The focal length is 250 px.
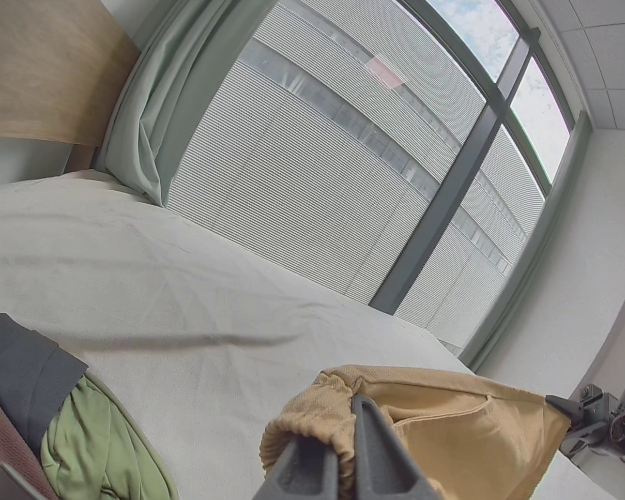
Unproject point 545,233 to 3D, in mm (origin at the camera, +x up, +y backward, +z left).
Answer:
(166, -1500, -1847)

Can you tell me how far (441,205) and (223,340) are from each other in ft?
4.57

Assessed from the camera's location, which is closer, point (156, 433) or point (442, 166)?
point (156, 433)

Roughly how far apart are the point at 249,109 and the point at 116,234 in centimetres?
75.1

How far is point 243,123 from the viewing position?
0.99 m

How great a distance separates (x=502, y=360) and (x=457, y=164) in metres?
1.52

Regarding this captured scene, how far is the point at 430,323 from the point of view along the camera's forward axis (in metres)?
1.55

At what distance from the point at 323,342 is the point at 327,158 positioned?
862 mm

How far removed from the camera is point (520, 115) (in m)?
1.37

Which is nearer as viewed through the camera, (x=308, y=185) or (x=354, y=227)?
(x=308, y=185)

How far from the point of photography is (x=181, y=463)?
17.7 cm

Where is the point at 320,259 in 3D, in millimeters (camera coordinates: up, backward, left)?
(-46, -1281, -41)

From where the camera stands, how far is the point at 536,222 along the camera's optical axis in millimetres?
1619

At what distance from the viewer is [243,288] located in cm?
66.0

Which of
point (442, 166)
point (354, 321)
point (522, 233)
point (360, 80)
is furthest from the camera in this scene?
point (522, 233)

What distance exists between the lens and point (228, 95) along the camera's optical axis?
936mm

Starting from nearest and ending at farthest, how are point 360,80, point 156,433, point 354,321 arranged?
point 156,433 → point 354,321 → point 360,80

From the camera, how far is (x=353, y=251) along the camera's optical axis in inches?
52.58

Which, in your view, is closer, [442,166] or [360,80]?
[360,80]

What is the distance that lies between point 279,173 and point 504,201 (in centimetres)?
158.1

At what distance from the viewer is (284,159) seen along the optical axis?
109.4 cm

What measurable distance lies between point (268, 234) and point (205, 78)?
0.69 meters

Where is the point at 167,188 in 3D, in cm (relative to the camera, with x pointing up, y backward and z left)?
(24.7, -91.5, 57.1)
